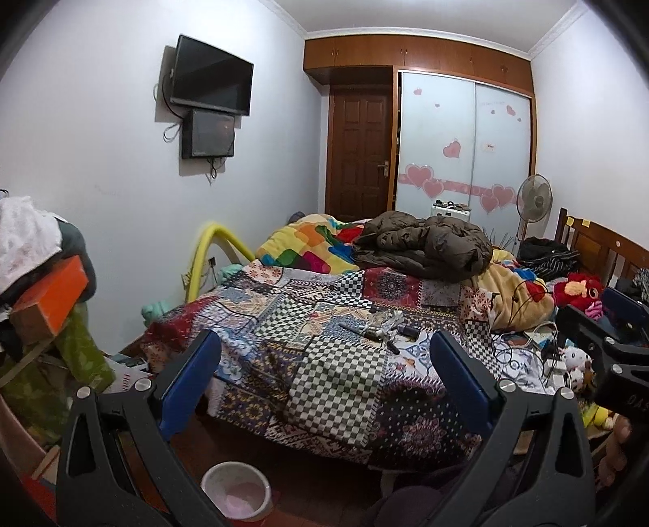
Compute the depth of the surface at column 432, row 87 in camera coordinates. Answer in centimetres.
190.9 cm
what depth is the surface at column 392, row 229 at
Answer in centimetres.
103.3 cm
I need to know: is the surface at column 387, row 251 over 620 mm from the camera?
Yes
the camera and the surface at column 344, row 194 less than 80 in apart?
No
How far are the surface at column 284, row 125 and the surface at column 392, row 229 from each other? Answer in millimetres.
1725 mm
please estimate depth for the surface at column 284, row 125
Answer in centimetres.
210.9 cm
